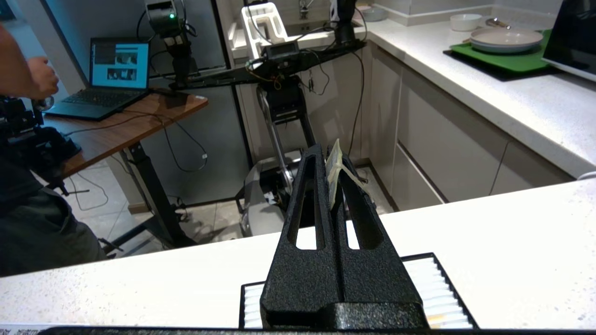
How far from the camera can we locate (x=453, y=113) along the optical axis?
2.945ft

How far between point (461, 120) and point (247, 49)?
84.7cm

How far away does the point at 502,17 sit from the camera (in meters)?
1.334

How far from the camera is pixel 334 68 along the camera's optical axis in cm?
147.7

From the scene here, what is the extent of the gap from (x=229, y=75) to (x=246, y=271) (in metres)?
0.908

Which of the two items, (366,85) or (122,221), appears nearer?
(366,85)

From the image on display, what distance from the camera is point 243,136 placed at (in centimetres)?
167.5

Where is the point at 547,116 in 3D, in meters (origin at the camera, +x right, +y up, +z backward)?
(0.516, 0.116, -0.628)

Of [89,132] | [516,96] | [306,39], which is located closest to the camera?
[516,96]

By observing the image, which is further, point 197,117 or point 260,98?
point 197,117

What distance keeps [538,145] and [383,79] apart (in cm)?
86.9

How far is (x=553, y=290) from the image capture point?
0.333m

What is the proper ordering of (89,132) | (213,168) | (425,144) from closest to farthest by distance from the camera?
(89,132) → (425,144) → (213,168)

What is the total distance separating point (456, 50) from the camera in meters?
0.934

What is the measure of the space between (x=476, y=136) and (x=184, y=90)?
3.678 ft

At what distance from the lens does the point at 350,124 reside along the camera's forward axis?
1713 millimetres

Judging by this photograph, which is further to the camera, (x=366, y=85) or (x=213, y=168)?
(x=213, y=168)

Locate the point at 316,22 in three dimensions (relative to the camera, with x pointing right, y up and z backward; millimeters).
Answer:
(105, 915, -1849)

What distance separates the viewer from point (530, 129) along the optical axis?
1.992 ft

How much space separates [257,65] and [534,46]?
0.891 meters

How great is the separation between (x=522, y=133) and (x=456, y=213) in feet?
1.102

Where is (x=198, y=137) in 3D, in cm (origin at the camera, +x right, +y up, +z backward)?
(-54.2, 19.0, -163.1)

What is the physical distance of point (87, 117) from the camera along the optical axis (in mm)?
1007
